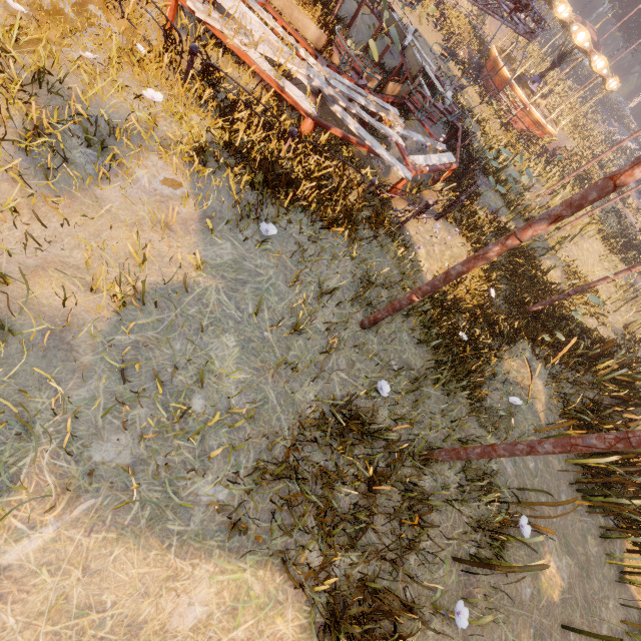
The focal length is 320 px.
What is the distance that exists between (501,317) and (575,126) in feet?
109

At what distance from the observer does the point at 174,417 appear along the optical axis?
325 centimetres

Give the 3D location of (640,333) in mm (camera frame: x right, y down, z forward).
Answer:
(16958, 663, 16984)

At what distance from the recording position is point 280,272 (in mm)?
4730

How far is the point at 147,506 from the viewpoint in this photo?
285 cm

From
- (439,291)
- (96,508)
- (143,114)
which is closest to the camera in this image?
(96,508)

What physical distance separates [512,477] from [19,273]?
7.60 meters

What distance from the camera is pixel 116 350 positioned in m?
3.32

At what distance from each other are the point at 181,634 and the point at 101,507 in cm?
122

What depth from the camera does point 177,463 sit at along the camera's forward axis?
3.09 m

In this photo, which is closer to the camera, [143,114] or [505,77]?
[143,114]

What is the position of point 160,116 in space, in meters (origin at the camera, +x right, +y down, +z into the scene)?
(-2.38, -3.03, 4.77)

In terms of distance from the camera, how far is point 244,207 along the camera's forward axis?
480 centimetres

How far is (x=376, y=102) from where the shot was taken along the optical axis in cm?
864

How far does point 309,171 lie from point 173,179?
262 centimetres

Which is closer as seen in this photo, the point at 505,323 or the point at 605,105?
the point at 505,323

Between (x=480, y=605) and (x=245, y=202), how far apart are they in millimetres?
6617

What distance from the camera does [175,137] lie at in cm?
500

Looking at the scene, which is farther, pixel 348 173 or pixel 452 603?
pixel 348 173

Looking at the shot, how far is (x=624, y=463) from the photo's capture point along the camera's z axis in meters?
7.70

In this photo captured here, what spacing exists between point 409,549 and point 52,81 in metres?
7.55

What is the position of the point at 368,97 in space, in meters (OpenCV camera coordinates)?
(1.26, -5.91, 8.50)

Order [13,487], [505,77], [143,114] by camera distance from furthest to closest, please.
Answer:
[505,77], [143,114], [13,487]
